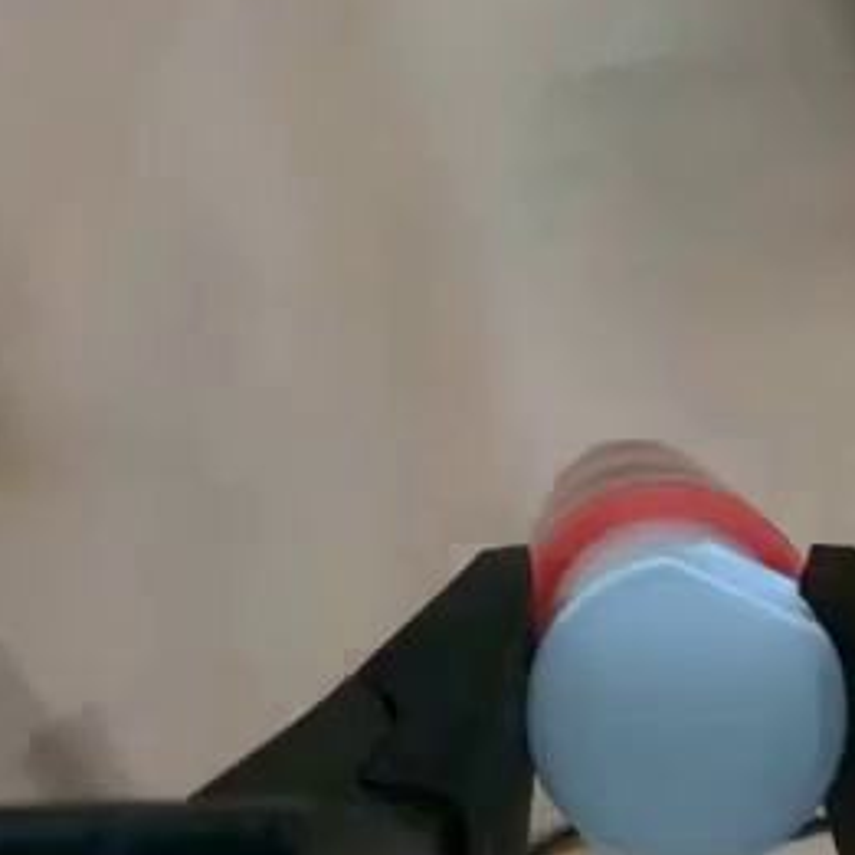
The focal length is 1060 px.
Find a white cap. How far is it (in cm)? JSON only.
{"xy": [689, 676], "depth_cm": 9.1}
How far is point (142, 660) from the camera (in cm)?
31.8
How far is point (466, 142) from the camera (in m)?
0.36
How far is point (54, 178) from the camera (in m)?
0.35
